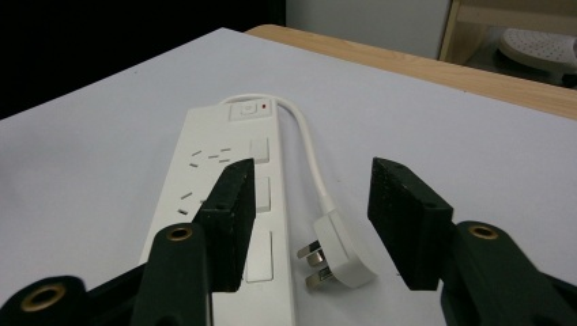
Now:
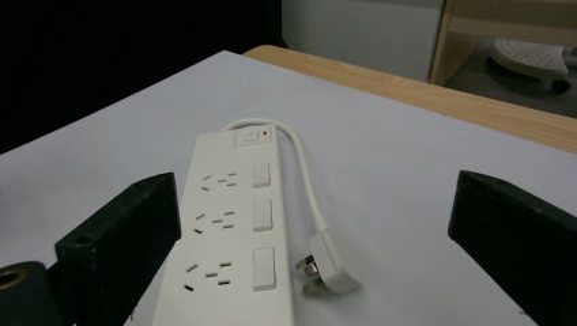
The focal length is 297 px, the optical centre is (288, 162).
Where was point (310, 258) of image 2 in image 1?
[315, 245]
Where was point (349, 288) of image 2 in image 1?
[362, 281]
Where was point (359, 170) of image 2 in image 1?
[371, 148]
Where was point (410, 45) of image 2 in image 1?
[416, 35]
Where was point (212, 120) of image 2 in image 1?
[207, 96]
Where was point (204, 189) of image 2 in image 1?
[193, 166]
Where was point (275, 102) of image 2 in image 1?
[276, 78]
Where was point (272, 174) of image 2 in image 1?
[271, 149]
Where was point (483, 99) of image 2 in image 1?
[506, 78]
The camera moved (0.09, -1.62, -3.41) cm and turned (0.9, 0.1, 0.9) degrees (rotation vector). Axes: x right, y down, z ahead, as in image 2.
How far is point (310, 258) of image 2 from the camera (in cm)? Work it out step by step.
Same point in image 1: (315, 245)
Lens distortion: small
Without the rotation = (315, 245) rotated by (-0.9, -0.1, -0.9) degrees = (316, 250)
Shift in y = 250 - 258 = -8 px, too small to triangulate
Estimated depth ~ 19.9 cm
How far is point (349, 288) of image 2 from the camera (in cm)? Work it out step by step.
Same point in image 1: (362, 281)
Lens distortion: small
Without the rotation = (362, 281) rotated by (-0.9, -0.1, -0.9) degrees = (364, 285)
Shift in x = 364 - 349 = 15 px
Pixels from centre = 364 - 288 = 76 px
Depth = (focal length * move right - pixels from centre * move ahead) / shift = (297 * 0.09 - 76 * (-3.41)) / 15 = (26.73 - (-259.16)) / 15 = 285.89 / 15 = 19.1 cm
